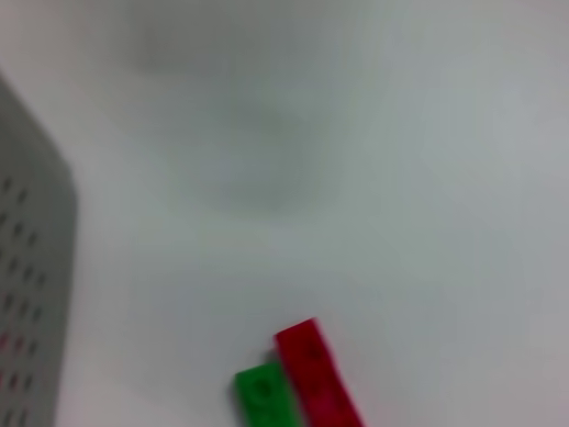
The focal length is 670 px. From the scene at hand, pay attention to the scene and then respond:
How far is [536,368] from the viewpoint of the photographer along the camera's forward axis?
22.3 cm

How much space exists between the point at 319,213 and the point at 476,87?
0.08 m

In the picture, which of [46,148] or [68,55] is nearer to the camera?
[46,148]

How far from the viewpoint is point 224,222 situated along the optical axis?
0.785 ft

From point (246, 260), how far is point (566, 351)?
0.11m

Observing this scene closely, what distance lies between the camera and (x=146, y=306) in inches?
9.11

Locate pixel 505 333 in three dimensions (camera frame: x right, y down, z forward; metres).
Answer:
(0.073, 0.040, 0.227)

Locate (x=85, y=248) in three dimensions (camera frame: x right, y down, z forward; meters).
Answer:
(-0.071, 0.013, 0.238)

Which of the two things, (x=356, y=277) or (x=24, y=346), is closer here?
(x=24, y=346)

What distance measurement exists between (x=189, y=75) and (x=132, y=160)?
4.0 centimetres

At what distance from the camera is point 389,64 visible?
10.08 inches

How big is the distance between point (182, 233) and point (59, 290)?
48 millimetres

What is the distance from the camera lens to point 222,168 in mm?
245

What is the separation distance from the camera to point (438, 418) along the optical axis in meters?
0.22

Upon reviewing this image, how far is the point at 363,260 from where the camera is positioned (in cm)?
23.5

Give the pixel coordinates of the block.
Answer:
[307, 406]

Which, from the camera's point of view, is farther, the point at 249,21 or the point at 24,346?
the point at 249,21

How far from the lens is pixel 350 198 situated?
241 mm
